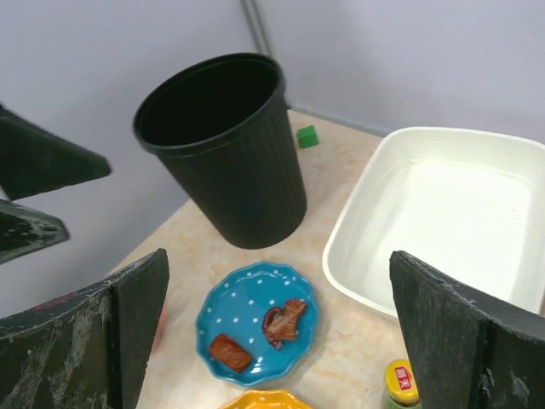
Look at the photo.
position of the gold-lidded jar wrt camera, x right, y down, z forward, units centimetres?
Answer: (9.3, 14.9, 30.1)
